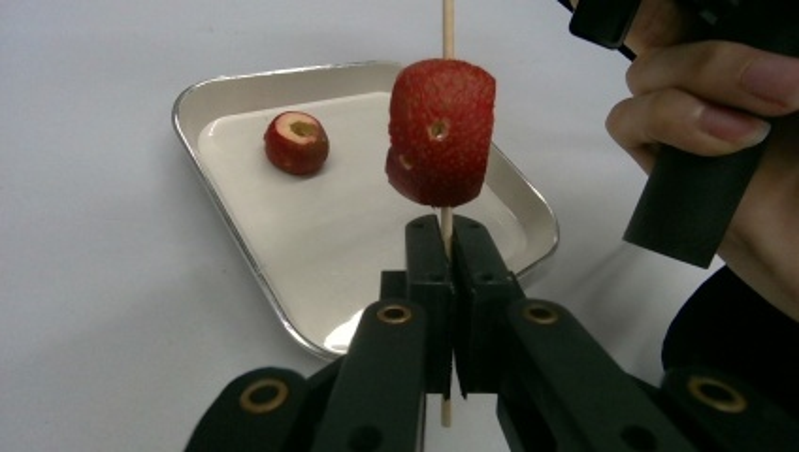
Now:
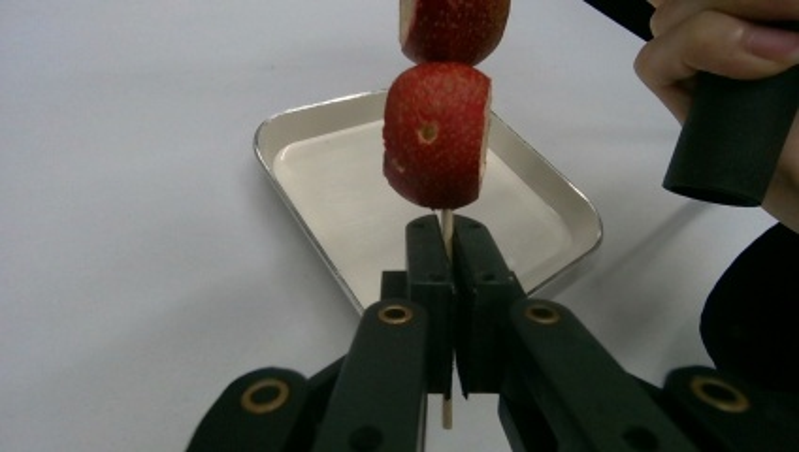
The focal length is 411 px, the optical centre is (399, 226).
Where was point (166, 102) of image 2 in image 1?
[69, 54]
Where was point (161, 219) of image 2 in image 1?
[42, 194]
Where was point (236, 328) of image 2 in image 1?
[126, 333]
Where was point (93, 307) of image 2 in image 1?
out of view
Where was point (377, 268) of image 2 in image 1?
[310, 266]
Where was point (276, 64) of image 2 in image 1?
[214, 26]
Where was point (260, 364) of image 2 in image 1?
[153, 378]
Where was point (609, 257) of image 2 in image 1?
[564, 264]
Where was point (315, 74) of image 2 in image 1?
[260, 42]
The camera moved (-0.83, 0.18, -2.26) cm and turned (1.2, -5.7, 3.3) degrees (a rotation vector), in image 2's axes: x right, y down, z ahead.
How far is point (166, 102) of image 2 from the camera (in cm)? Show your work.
In image 1: (69, 54)
Lens distortion: small
With the camera's turn undone = (69, 54) rotated by (-1.2, 5.7, -3.3) degrees = (125, 92)
Parallax in x = 125 - 166 = -41 px
Pixels from centre = 125 - 399 = -274 px
Depth = (focal length · move right - pixels from centre · move ahead) / parallax = (411 · (-0.83) - (-274) · (-2.26)) / (-41) = (-341.13 - 619.24) / (-41) = -960.37 / (-41) = 23.4 cm
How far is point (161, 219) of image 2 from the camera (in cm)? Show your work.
In image 1: (42, 194)
Lens distortion: small
With the camera's turn undone = (42, 194) rotated by (-1.2, 5.7, -3.3) degrees = (108, 223)
Parallax in x = 108 - 161 = -53 px
Pixels from centre = 108 - 399 = -291 px
Depth = (focal length · move right - pixels from centre · move ahead) / parallax = (411 · (-0.83) - (-291) · (-2.26)) / (-53) = (-341.13 - 657.66) / (-53) = -998.79 / (-53) = 18.8 cm
